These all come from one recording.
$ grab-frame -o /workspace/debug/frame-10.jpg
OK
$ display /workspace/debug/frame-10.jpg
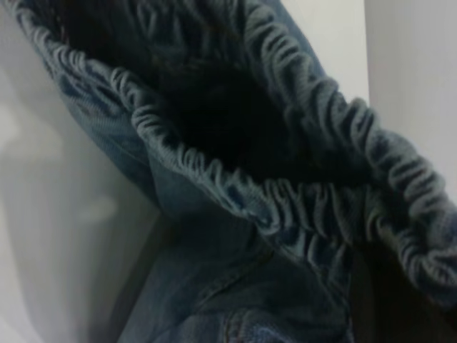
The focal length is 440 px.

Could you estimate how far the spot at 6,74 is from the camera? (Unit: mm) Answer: I'd say 208 mm.
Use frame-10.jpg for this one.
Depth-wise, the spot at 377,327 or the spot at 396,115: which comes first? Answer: The spot at 377,327 is nearer the lens.
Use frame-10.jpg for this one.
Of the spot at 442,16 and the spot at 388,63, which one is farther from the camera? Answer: The spot at 388,63, it's more distant.
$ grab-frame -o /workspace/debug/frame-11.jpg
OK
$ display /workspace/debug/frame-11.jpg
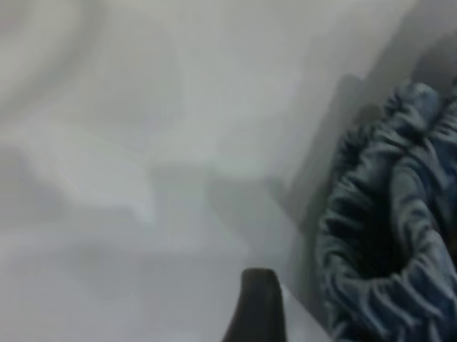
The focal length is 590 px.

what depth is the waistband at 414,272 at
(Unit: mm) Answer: I'd say 148 mm.
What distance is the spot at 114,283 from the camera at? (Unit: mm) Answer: 153 mm or so.
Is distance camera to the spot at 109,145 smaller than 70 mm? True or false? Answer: False
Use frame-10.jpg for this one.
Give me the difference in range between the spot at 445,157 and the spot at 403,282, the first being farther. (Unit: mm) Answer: 569 mm.
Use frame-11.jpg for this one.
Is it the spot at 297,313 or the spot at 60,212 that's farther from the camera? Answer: It's the spot at 297,313.
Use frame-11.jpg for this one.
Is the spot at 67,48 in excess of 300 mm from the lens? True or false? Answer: False
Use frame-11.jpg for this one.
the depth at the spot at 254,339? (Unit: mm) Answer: The camera is 97 mm from the spot at 254,339.
